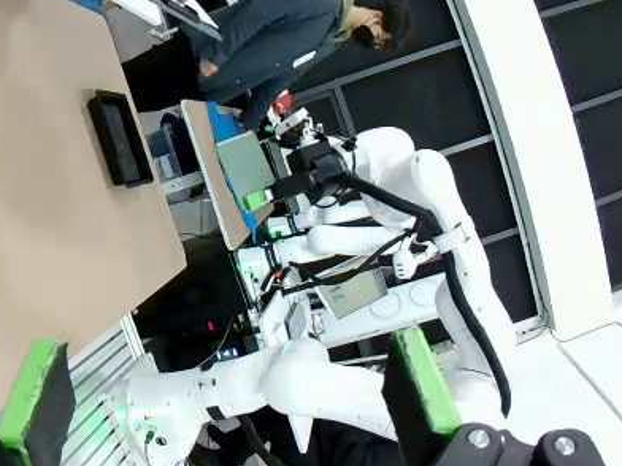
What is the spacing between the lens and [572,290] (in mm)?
4701

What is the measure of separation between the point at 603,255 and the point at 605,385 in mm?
1269

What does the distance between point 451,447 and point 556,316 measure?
5149 mm

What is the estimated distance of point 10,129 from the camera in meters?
0.693

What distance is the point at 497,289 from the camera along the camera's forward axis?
5183 mm

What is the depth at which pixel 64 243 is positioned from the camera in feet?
2.504

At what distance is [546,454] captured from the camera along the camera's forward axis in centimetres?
12.7

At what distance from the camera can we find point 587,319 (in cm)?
472.4

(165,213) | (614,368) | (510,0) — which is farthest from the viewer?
(510,0)

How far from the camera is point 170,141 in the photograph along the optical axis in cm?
231.6

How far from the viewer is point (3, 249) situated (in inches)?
24.35

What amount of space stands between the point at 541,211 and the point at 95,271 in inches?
174.02

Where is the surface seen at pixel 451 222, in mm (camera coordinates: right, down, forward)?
(243, -15, 976)

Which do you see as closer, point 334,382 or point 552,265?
point 334,382

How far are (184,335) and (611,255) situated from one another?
13.610ft

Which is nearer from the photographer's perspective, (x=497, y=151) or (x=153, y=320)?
(x=153, y=320)

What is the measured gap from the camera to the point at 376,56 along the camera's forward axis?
477.6cm

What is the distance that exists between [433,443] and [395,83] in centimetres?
492.1

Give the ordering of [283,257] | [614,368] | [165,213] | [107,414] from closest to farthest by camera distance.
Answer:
[107,414], [165,213], [283,257], [614,368]

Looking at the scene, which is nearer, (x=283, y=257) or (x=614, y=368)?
(x=283, y=257)

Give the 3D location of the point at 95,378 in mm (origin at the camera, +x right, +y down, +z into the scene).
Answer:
(-389, 275, 990)

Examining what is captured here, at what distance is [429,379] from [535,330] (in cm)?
541.3

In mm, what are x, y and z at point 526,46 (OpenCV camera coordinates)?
(1808, -1482, 4352)
